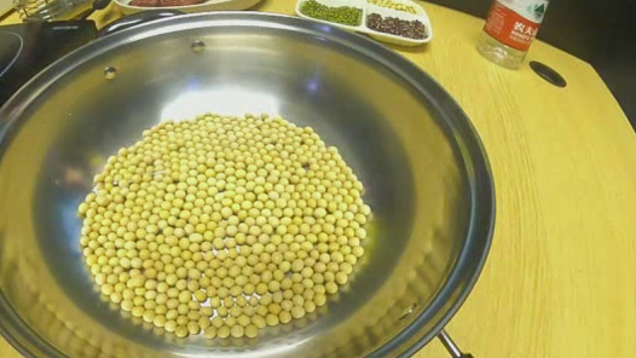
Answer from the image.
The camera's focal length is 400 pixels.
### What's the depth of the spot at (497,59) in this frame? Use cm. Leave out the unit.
43.6

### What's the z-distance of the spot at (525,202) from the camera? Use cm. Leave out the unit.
28.6

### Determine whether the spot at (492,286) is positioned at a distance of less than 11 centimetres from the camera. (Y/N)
N

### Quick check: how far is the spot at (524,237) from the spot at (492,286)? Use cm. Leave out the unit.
5.9

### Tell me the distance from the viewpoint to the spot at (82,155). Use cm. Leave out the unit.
18.4

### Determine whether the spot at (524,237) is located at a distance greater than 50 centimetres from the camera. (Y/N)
N

